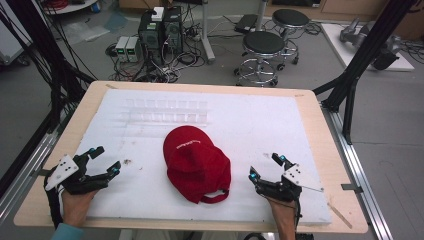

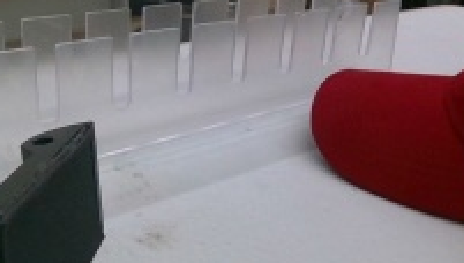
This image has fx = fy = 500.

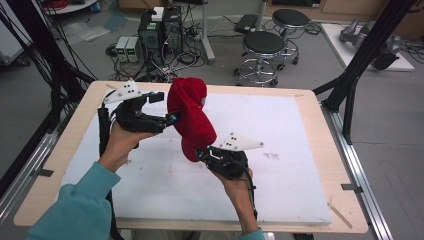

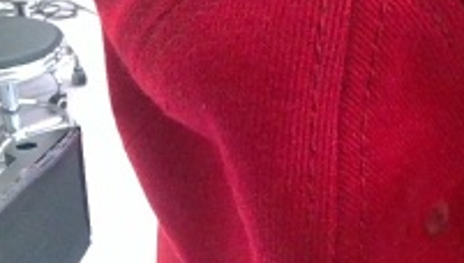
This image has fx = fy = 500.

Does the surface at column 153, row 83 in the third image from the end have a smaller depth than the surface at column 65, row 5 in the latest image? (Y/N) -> Y
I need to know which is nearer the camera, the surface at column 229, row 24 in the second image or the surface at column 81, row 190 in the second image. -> surface at column 81, row 190 in the second image
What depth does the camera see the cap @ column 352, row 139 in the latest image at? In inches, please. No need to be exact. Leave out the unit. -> 4
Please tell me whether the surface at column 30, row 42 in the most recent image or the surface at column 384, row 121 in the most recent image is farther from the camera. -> surface at column 30, row 42 in the most recent image
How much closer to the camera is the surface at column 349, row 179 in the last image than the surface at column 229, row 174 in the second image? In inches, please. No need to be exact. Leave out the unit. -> 7
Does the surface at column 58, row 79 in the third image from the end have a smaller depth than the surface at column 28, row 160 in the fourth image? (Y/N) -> N
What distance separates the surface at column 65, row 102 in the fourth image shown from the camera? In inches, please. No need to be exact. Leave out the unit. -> 70
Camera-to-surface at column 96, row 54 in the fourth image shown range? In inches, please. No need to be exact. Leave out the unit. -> 86
